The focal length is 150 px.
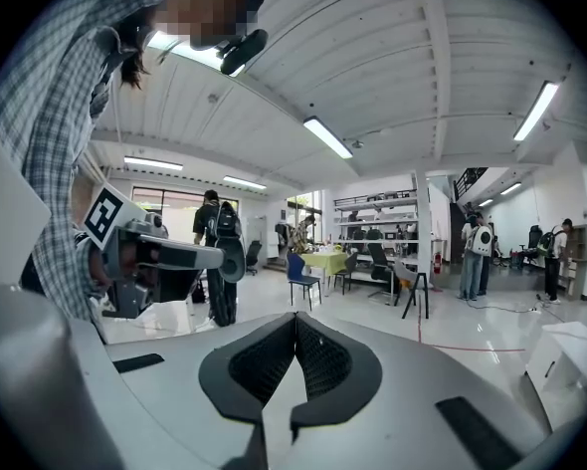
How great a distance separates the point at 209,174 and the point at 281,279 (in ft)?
11.75

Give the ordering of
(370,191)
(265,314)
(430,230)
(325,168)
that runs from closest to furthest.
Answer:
(265,314) → (430,230) → (325,168) → (370,191)

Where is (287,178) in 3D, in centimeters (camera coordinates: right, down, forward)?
(-18.8, -164.2, 426.1)

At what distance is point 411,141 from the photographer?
83.89 inches

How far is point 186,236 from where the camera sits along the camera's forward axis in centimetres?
414.5

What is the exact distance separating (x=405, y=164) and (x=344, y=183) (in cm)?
161.1

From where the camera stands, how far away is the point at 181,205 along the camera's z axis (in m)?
4.07

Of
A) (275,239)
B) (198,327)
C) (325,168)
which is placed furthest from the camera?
(275,239)

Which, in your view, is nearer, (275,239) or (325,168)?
(325,168)

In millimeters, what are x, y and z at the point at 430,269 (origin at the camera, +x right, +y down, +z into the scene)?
(2738, 657, 2343)

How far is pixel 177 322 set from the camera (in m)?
1.47

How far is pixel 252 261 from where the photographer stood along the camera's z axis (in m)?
4.38

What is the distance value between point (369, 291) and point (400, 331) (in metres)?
1.43

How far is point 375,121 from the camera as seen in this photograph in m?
1.88

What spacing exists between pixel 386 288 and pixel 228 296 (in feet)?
9.56

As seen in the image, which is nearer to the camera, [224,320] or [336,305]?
[224,320]

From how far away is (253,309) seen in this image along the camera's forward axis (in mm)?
2078

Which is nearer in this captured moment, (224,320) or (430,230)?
(224,320)

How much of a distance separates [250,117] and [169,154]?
1831 millimetres

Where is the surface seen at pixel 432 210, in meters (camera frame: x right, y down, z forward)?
(4.994, -0.941, 4.264)

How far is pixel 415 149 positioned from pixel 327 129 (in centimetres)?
211.3

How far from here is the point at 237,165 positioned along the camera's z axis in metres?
3.15

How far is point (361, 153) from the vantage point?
2827 millimetres
